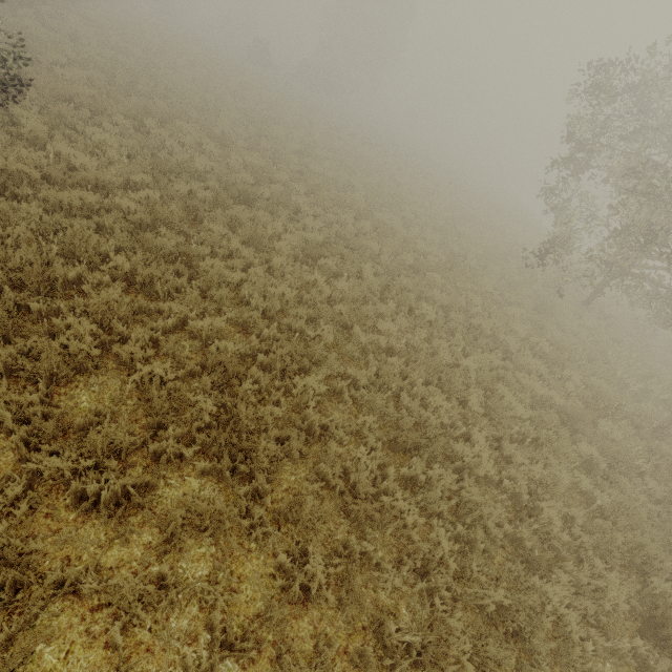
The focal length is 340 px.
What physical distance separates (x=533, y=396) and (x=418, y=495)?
16.9ft

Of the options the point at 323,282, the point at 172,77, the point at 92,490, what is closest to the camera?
the point at 92,490

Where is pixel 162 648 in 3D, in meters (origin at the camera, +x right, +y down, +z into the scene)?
(-1.58, 2.85, 3.06)

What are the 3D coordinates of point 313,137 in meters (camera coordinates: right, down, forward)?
(-1.46, -12.83, 21.67)

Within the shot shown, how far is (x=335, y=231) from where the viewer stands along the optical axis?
36.8 ft

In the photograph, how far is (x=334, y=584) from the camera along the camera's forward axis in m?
4.05

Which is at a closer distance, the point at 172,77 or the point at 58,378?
the point at 58,378

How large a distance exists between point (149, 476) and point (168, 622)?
5.09 feet

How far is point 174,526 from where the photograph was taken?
3523 millimetres

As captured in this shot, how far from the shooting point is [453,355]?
879 cm

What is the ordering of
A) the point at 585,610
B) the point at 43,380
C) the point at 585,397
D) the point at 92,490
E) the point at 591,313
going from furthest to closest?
the point at 591,313 → the point at 585,397 → the point at 585,610 → the point at 43,380 → the point at 92,490

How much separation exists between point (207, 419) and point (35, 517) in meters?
1.88

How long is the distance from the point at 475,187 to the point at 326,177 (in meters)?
24.9

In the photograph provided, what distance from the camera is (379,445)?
5.55 meters

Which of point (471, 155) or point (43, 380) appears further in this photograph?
point (471, 155)

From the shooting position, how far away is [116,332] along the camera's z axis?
17.1ft

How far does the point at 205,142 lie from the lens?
42.0 feet

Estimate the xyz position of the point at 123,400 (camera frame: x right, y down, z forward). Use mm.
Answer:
(-2919, 887, 4613)

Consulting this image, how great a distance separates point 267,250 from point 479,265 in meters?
10.8

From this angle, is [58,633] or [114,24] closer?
[58,633]

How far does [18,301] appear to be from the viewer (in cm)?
496

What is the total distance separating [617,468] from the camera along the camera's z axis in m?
7.94
